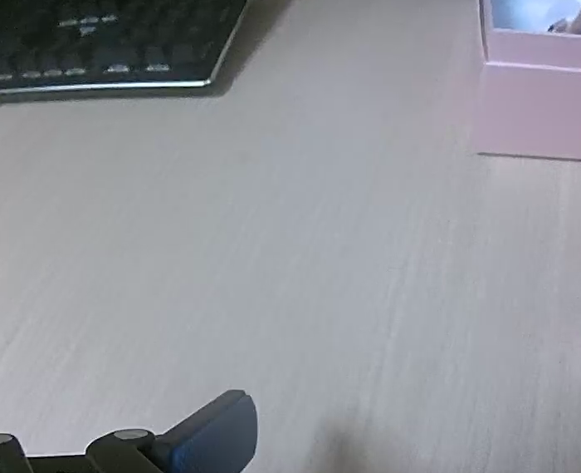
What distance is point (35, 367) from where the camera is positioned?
23.1cm

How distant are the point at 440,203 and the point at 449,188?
0.011m

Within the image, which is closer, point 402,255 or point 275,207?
point 402,255

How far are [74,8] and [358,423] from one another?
1.115ft

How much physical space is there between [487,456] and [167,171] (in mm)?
203

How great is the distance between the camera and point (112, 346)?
234 mm

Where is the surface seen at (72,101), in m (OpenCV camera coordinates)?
(-0.141, -0.084, 0.373)

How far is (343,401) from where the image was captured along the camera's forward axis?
0.204 metres

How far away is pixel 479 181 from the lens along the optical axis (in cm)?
27.5

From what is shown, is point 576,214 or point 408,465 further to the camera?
point 576,214

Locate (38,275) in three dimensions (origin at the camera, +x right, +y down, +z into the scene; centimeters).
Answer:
(-11.6, 1.7, 26.7)

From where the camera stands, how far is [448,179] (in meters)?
0.278

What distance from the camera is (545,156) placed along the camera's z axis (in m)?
0.280

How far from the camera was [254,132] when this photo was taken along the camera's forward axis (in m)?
0.322

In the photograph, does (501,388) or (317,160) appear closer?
(501,388)

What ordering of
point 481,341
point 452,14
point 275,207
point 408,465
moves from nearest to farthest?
point 408,465 < point 481,341 < point 275,207 < point 452,14

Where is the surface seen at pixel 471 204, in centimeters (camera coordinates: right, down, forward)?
(7.9, -1.4, 26.4)

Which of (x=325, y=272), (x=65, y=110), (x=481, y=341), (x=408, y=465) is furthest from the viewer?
(x=65, y=110)

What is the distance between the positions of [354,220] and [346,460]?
110 millimetres

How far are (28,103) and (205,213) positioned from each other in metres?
0.186

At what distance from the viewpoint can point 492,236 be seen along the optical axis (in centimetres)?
24.9

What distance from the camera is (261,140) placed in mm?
316

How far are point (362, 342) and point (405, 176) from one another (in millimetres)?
95
